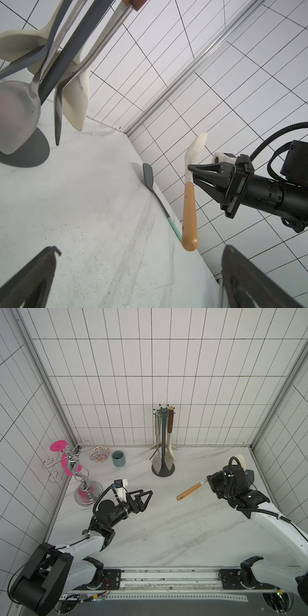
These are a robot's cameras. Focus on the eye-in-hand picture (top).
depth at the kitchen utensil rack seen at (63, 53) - 250 millimeters
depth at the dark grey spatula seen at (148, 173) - 683 millimeters
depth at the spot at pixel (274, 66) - 702 millimeters
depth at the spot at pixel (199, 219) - 730 millimeters
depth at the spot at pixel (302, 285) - 590 millimeters
